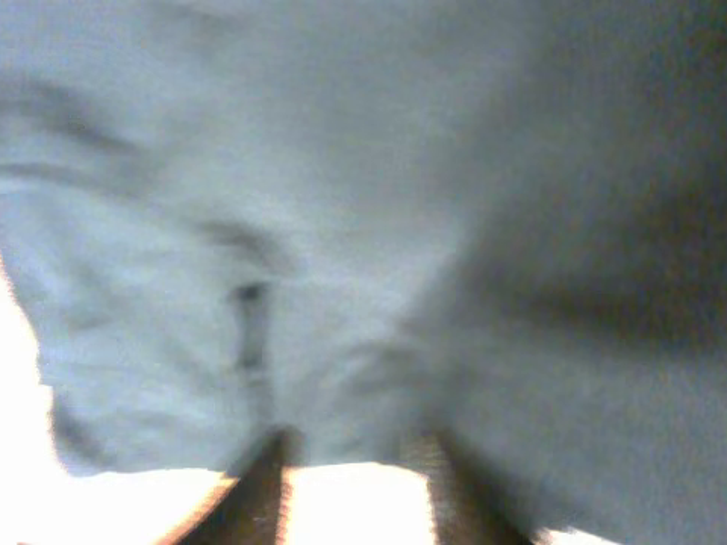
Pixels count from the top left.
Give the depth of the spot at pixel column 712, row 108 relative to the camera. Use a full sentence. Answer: The scene depth at the spot at pixel column 712, row 108 is 106 mm.
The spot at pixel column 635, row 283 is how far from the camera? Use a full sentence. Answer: From where the picture was taken, the spot at pixel column 635, row 283 is about 126 mm away.
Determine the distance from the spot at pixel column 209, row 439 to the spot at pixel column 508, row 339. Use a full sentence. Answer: The spot at pixel column 209, row 439 and the spot at pixel column 508, row 339 sit about 168 mm from each other.
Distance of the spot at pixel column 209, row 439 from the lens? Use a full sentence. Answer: The spot at pixel column 209, row 439 appears at a camera distance of 246 mm.
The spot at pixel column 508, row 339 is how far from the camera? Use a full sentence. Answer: The z-distance from the camera to the spot at pixel column 508, row 339 is 148 mm.
